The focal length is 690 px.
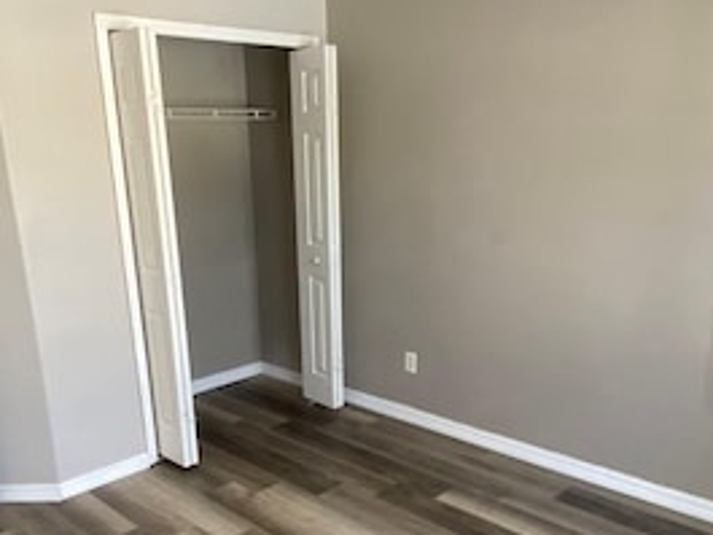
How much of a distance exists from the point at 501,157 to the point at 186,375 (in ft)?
6.26

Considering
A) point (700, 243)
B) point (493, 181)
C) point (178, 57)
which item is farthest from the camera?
point (178, 57)

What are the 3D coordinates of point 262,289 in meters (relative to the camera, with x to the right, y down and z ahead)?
(-0.69, 0.20, 4.97)

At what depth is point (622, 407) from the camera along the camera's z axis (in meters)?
3.26

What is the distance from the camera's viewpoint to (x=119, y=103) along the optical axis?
3320 millimetres

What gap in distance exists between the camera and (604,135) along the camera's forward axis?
3205 millimetres

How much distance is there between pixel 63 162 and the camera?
3137 mm

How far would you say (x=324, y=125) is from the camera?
3999 millimetres

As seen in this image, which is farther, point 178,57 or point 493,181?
point 178,57

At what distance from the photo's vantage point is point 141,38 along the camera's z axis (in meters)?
3.19

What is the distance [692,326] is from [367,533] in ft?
5.42

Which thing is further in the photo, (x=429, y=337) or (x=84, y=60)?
(x=429, y=337)

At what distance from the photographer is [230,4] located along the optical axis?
12.3ft

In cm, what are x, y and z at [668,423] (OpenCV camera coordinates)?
(140, 73, 312)

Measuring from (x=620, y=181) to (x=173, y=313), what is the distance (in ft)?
7.05

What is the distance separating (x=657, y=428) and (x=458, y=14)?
219cm

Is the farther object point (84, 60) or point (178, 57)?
point (178, 57)

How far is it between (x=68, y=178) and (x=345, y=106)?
5.51 ft

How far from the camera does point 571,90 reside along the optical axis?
3.28 metres

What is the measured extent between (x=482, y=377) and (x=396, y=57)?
69.7 inches

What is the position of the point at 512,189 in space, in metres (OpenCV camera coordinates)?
(0.75, -0.34, 3.53)

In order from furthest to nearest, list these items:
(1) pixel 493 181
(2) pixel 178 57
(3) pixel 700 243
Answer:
(2) pixel 178 57, (1) pixel 493 181, (3) pixel 700 243

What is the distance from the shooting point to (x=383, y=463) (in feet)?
11.8
